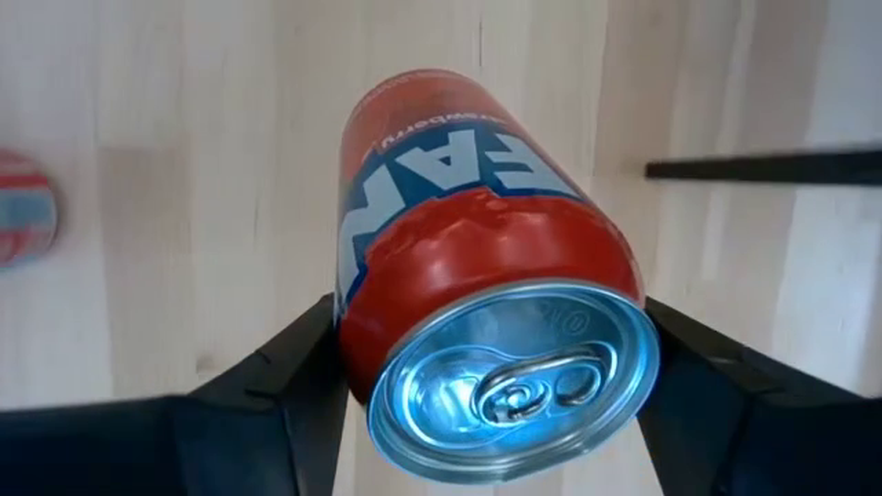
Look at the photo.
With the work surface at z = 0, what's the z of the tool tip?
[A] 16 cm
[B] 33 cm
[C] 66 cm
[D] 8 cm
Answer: A
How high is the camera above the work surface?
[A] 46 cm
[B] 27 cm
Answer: B
